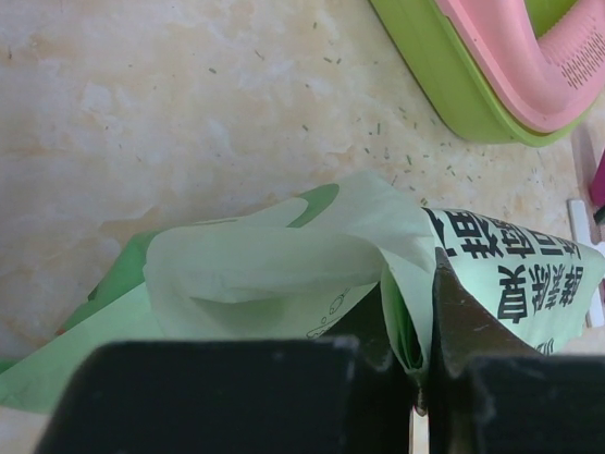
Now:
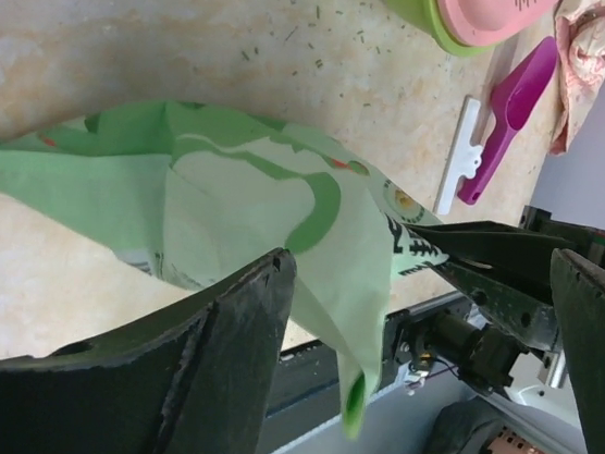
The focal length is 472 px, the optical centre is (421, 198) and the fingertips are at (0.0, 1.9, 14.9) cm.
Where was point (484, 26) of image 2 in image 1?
[551, 109]
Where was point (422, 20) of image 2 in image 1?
[497, 127]
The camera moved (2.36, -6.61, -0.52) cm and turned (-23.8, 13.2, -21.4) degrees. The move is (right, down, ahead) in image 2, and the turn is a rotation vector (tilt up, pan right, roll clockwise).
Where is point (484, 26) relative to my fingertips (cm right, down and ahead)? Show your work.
Same point in image 1: (551, 109)
Lens distortion: small
Without the rotation = (551, 109) rotated by (23.8, -13.2, 21.4) degrees = (517, -67)
Parallax in y = -67 − 26 = -93 px
Pixels from centre = -67 − 198 = -265 px
Depth = (focal length × move down − pixels from centre × move ahead) ÷ parallax = (472 × (-6.61) − (-265) × (-0.52)) ÷ (-93) = (-3119.92 − 137.8) ÷ (-93) = -3257.72 ÷ (-93) = 35.0 cm
Right of the camera = (x − centre x) × depth ÷ focal length = (484 − 421) × 35.0 ÷ 472 = 4.7 cm
Down from the camera = (y − centre y) × depth ÷ focal length = (26 − 198) × 35.0 ÷ 472 = -12.8 cm
From the fingertips = (right, down, depth) − fingertips = (4.7, -12.8, 35.0) − (0.0, 1.9, 14.9) = (4.7, -14.7, 20.1) cm
Between the fingers? no
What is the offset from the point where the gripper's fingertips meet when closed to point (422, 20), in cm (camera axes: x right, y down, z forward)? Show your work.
Same point in image 1: (497, 127)
Lens distortion: small
Without the rotation = (497, 127) rotated by (23.8, -13.2, 21.4) degrees = (455, -74)
Parallax in y = -74 − 20 = -94 px
Pixels from centre = -74 − 198 = -272 px
Depth = (focal length × move down − pixels from centre × move ahead) ÷ parallax = (472 × (-6.61) − (-272) × (-0.52)) ÷ (-94) = (-3119.92 − 141.44) ÷ (-94) = -3261.36 ÷ (-94) = 34.7 cm
Right of the camera = (x − centre x) × depth ÷ focal length = (422 − 421) × 34.7 ÷ 472 = 0.1 cm
Down from the camera = (y − centre y) × depth ÷ focal length = (20 − 198) × 34.7 ÷ 472 = -13.1 cm
From the fingertips = (right, down, depth) − fingertips = (0.1, -13.1, 34.7) − (0.0, 1.9, 14.9) = (0.1, -15.0, 19.8) cm
Between the fingers? no
